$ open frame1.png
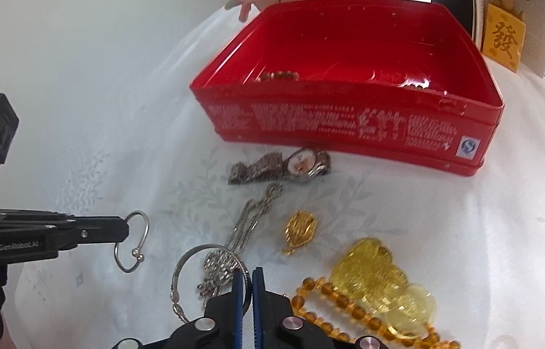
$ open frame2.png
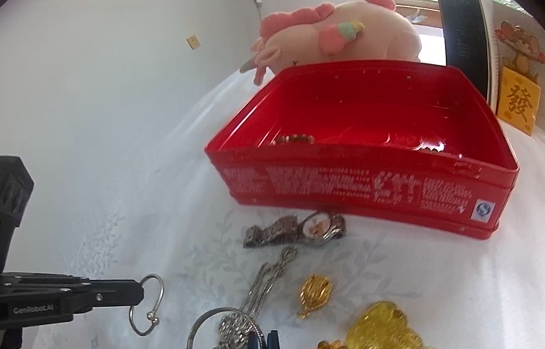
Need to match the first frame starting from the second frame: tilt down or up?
down
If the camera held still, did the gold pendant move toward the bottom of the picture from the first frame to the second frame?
yes
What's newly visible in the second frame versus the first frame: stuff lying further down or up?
up
